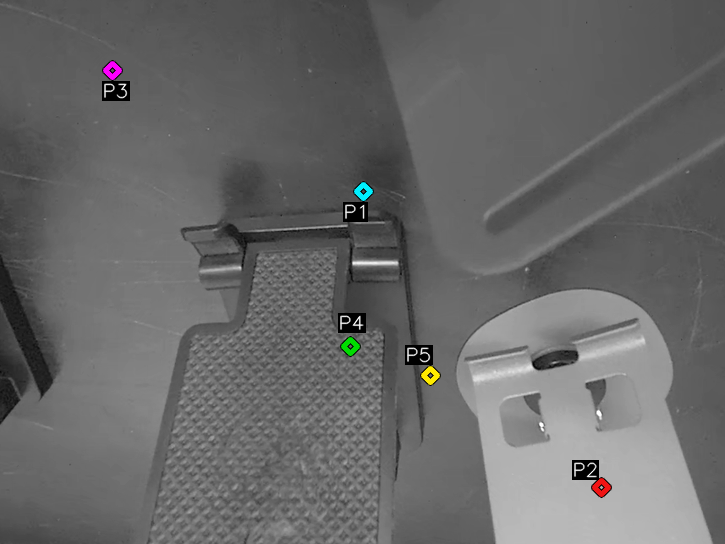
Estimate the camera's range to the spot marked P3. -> roughly 18.0 cm
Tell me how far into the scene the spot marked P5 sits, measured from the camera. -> roughly 23.6 cm
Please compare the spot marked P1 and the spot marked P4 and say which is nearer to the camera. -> the spot marked P4
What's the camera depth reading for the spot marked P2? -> roughly 16.4 cm
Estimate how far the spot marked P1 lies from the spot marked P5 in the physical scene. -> roughly 8.4 cm
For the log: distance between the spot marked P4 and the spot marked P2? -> roughly 8.4 cm
